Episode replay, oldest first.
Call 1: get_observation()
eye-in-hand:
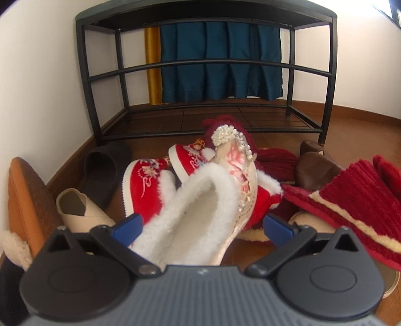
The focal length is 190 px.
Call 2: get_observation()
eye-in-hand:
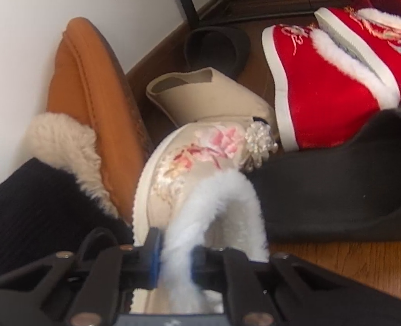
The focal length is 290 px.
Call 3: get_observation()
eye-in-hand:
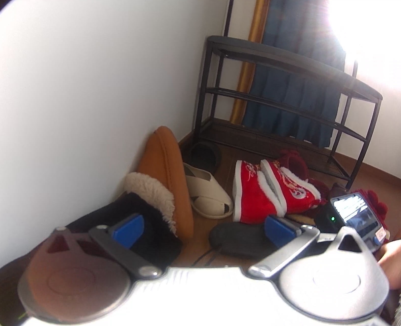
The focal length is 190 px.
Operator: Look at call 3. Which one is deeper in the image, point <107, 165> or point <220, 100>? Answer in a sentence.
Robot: The more distant is point <220, 100>.
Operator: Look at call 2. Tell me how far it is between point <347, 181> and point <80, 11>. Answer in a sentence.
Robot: They're about 38.3 centimetres apart.
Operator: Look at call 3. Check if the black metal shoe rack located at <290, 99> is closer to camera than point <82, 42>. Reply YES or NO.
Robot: NO
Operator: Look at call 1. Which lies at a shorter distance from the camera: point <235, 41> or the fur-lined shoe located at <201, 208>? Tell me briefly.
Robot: Looks like the fur-lined shoe located at <201, 208>.
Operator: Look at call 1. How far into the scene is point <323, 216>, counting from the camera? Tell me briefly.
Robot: Estimated at 19.5 centimetres.
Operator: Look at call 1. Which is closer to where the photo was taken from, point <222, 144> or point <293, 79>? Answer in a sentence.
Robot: Point <222, 144> is closer to the camera.
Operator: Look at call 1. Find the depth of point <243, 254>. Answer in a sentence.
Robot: I'd say 26.0 centimetres.
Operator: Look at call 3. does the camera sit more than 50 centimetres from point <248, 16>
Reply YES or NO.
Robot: YES
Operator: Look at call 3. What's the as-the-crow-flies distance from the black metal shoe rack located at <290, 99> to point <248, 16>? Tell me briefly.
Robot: Approximately 53.7 centimetres.
